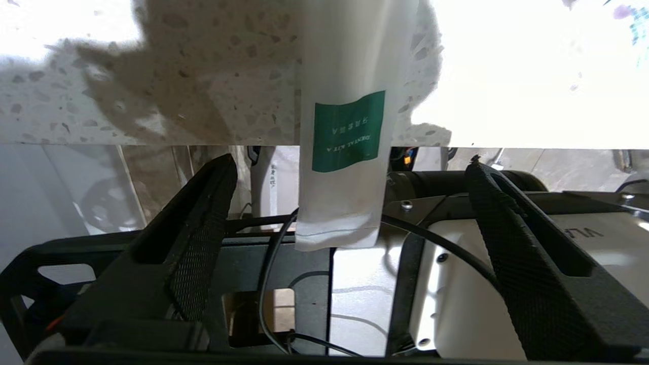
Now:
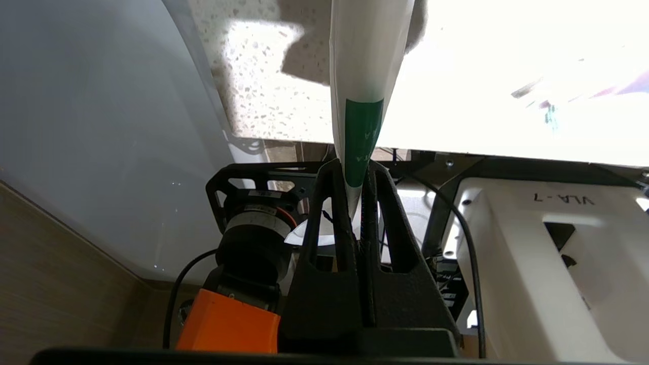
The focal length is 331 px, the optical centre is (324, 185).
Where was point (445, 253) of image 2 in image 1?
[418, 343]
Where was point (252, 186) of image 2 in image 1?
[89, 277]
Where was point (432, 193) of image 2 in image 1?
[396, 250]
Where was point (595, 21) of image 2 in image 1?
out of view
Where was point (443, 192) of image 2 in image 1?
[409, 246]
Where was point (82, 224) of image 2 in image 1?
out of view
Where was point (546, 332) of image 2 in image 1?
out of view
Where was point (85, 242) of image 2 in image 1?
out of view
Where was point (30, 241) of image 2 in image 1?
out of view
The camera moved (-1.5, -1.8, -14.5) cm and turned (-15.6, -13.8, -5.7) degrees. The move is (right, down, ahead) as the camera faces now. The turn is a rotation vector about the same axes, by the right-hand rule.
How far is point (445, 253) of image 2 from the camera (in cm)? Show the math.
Same point in image 1: (418, 343)
Lens distortion: small
Corrected for the turn = (418, 343) rotated by (15.6, 13.8, 5.7) degrees = (486, 264)
Disparity in x = 486 - 445 = 41 px
Pixels from centre = 486 - 324 = 162 px
Depth = (focal length * move right - pixels from centre * move ahead) / disparity = (331 * (-1.5) - 162 * (-14.5)) / 41 = (-496.5 - (-2349)) / 41 = 1852.5 / 41 = 45.2 cm
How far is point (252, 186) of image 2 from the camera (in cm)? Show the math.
Same point in image 1: (89, 277)
Lens distortion: small
Corrected for the turn = (89, 277) rotated by (15.6, 13.8, 5.7) degrees = (195, 162)
Disparity in x = 195 - 252 = -57 px
Pixels from centre = 195 - 324 = -129 px
Depth = (focal length * move right - pixels from centre * move ahead) / disparity = (331 * (-1.5) - (-129) * (-14.5)) / (-57) = (-496.5 - 1870.5) / (-57) = -2367 / (-57) = 41.5 cm
